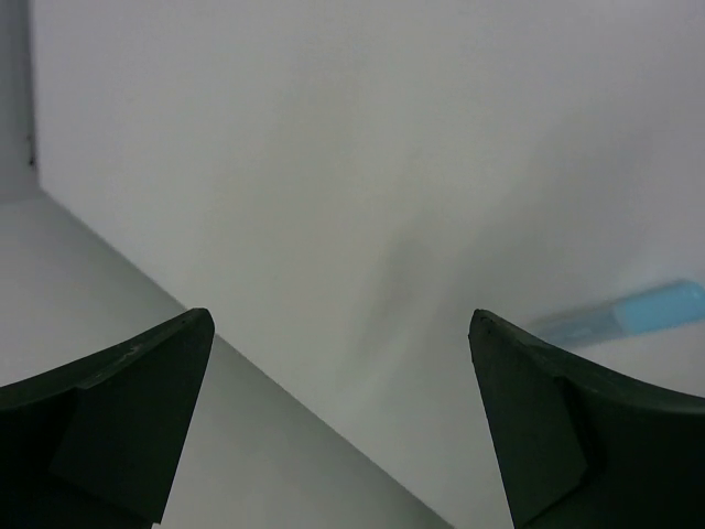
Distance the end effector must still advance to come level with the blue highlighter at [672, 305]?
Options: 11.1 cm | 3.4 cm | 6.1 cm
6.1 cm
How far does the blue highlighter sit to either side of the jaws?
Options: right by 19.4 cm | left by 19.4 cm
right by 19.4 cm
